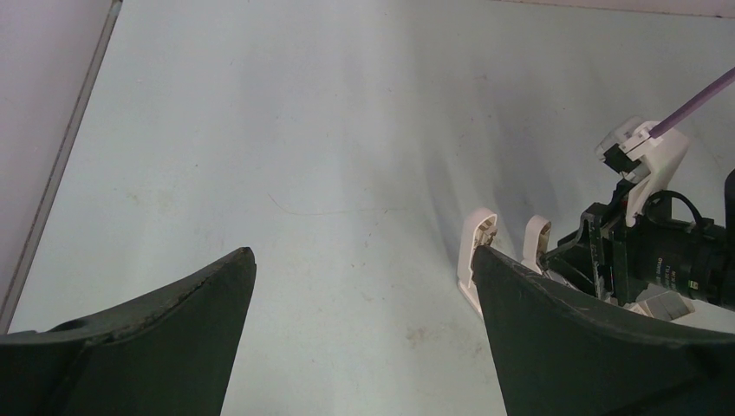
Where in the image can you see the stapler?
(478,255)

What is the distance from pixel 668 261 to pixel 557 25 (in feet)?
1.611

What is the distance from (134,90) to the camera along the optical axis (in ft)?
1.547

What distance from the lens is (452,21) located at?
0.587 m

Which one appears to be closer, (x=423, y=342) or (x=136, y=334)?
(x=136, y=334)

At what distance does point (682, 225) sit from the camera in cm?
27.3

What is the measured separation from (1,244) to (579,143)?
70.1cm

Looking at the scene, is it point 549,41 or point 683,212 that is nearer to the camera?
point 683,212

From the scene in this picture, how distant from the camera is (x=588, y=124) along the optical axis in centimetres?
53.2

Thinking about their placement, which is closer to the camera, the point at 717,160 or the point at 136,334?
the point at 136,334

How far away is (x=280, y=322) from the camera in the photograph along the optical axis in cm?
37.8

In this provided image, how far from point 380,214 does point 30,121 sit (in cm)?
41.5

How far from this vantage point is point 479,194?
1.523 feet

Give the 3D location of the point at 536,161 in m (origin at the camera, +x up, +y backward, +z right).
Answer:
(0.063, -0.494, 0.222)

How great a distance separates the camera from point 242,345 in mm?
366

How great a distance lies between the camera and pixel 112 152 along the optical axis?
17.08 inches

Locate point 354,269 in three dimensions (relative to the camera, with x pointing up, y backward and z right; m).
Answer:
(-0.067, -0.409, -0.018)

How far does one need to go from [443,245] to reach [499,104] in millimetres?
235
